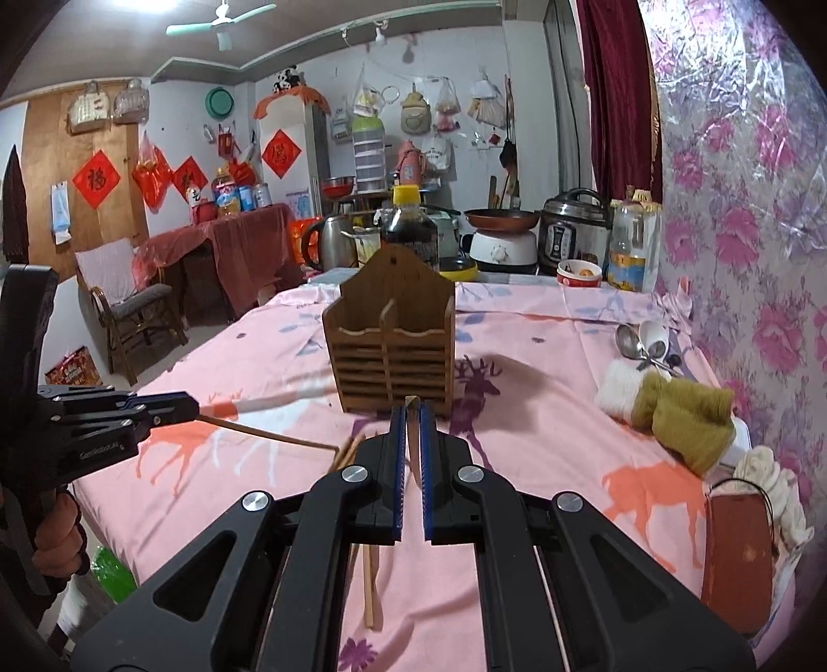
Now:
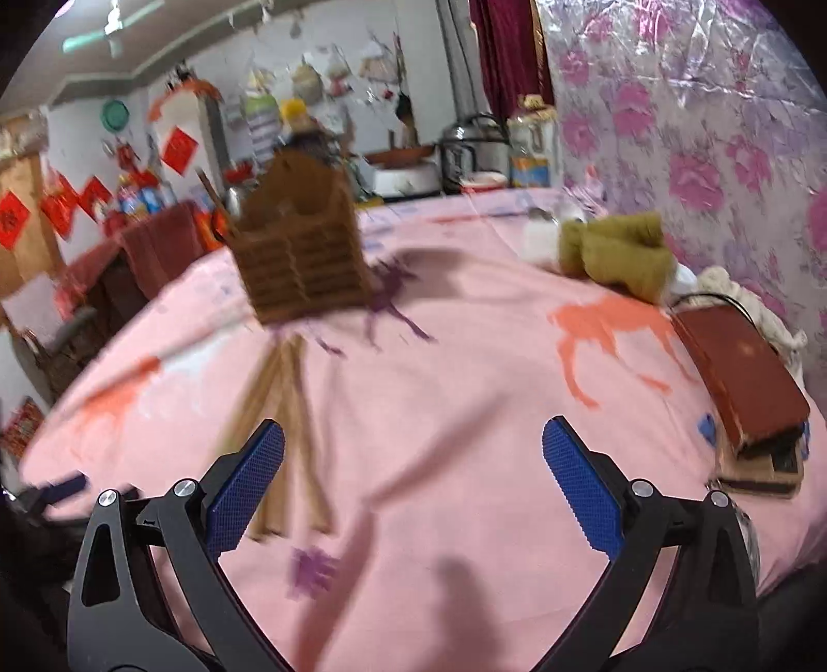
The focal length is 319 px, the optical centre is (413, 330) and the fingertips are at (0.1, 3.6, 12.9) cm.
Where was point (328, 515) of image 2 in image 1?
[377, 616]
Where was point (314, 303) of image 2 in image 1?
[398, 404]
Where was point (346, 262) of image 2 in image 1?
[436, 378]
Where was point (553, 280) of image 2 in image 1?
[620, 434]
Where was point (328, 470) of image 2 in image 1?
[385, 582]
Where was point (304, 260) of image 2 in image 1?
[397, 367]
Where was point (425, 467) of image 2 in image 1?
[460, 603]
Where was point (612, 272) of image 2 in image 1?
[674, 442]
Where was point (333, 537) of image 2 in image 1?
[376, 632]
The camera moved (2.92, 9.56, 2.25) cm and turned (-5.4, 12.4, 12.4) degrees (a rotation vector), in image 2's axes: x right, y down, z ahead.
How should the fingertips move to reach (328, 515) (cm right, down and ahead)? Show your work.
In image 1: (377, 616)
Lens distortion: too large to triangulate
Depth ≈ 15.4 cm
Right of the camera ≈ -4.8 cm
Down from the camera ≈ 10.5 cm
Offset = (right, down, depth) - fingertips = (-4.8, 10.5, 15.4) - (0.1, 3.6, 12.9) = (-4.9, 6.9, 2.5) cm
Between the fingers? no
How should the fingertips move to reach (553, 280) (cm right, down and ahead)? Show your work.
In image 1: (620, 434)
Lens distortion: too large to triangulate
Depth ≈ 31.6 cm
Right of the camera ≈ 15.1 cm
Down from the camera ≈ -5.4 cm
Offset = (right, down, depth) - fingertips = (15.1, -5.4, 31.6) - (0.1, 3.6, 12.9) = (15.0, -9.0, 18.7) cm
Between the fingers? no
